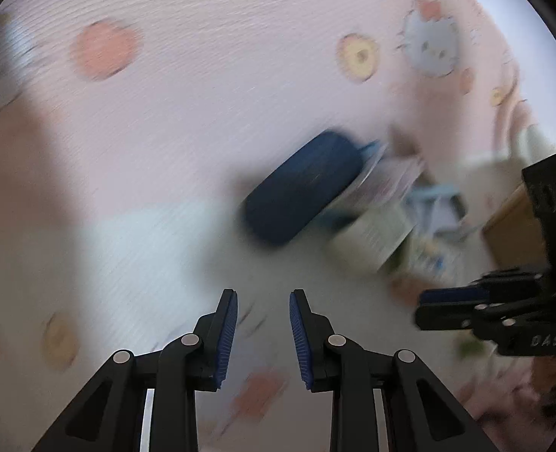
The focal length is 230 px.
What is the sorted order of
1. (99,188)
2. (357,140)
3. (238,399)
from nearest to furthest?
(238,399), (99,188), (357,140)

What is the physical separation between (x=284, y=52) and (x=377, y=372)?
24.8cm

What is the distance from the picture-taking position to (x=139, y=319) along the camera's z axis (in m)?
0.17

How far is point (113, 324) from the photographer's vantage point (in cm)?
16.5

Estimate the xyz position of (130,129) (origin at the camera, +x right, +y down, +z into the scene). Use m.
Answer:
(-0.140, -0.095, 0.178)

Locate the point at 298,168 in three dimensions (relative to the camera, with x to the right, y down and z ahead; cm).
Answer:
(2.1, -5.8, 22.8)

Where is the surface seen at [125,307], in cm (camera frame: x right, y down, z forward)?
(-14.4, 7.6, 17.6)

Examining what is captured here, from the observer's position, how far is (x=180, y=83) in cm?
17.3

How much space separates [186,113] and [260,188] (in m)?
0.11

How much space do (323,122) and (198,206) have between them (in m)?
0.17

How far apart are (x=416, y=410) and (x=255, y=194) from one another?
8.59 inches

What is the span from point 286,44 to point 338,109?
0.322 feet

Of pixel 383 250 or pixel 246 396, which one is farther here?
pixel 383 250

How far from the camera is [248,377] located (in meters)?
0.17

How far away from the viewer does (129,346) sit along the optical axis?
0.16 meters

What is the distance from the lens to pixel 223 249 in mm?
225

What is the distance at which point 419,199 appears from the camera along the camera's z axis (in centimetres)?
28.9

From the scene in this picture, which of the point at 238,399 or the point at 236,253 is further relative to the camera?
the point at 236,253

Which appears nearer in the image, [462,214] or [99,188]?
[99,188]

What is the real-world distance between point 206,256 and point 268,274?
63 millimetres

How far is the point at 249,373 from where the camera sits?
17.1 cm

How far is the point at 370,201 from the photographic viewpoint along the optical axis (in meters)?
0.22

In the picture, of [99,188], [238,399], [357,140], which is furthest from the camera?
[357,140]
